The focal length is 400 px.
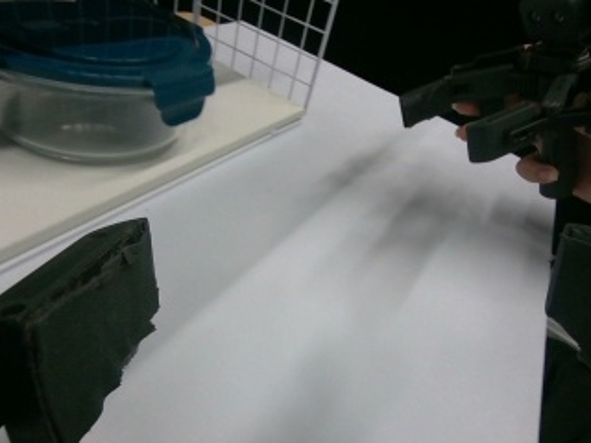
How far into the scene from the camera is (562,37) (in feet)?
0.793

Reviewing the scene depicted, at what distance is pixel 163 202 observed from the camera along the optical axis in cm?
27.1

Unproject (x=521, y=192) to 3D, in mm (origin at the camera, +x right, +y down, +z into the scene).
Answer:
(245, -31, 421)

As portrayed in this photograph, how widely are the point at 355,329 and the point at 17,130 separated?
23.5 cm

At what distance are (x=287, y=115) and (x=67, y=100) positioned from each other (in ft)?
0.654

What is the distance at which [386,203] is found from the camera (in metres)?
0.340

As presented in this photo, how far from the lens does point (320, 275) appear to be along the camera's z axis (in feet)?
0.840

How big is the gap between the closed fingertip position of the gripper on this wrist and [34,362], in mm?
78

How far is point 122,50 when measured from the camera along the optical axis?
0.244 meters

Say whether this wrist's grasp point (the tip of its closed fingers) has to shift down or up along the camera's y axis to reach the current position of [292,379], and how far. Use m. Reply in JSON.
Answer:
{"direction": "down", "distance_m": 0.072}

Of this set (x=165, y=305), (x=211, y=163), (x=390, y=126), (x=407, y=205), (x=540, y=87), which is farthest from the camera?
(x=390, y=126)

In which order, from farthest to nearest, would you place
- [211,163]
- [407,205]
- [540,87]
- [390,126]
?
[390,126] → [407,205] → [211,163] → [540,87]

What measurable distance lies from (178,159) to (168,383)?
0.524 feet

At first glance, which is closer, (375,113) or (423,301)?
(423,301)

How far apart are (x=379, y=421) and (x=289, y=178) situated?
199 millimetres

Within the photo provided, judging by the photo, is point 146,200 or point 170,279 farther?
point 146,200

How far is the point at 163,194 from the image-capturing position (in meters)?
0.276

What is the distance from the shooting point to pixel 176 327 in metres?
0.204

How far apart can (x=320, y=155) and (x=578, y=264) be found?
0.997 feet

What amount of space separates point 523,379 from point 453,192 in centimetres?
19.6

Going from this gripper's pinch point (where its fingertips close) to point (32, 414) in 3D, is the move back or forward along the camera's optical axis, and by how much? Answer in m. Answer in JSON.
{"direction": "back", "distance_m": 0.057}

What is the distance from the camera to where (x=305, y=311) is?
0.763ft

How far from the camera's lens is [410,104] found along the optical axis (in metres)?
0.290

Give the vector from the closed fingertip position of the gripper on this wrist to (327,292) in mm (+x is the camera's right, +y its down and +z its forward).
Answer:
(5, 38, 136)

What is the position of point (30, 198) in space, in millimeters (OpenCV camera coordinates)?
(-147, -13, 226)

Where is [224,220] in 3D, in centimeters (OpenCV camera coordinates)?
(-4.8, -0.1, 27.3)

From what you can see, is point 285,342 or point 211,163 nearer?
point 285,342
